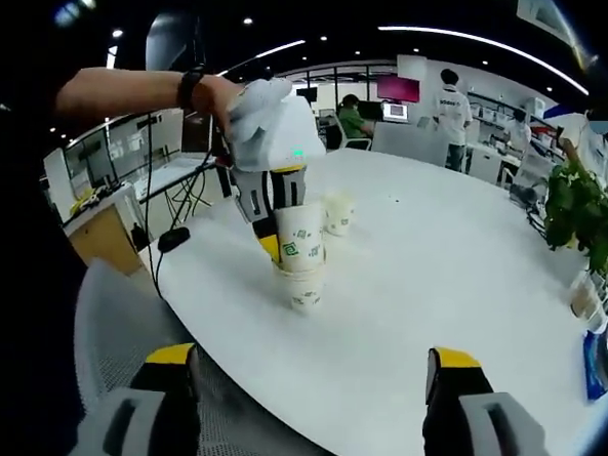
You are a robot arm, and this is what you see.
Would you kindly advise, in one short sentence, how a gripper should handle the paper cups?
Grip them gently by the sides so that they don't get crushed.
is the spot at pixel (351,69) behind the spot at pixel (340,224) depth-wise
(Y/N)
Y
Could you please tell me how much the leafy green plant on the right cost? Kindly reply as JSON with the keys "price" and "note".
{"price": null, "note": "The plant's price can't be told from the photo."}
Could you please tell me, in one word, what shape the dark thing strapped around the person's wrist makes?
Band
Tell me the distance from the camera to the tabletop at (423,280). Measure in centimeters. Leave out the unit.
33.8
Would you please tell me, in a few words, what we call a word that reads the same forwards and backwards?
It's called a palindrome.
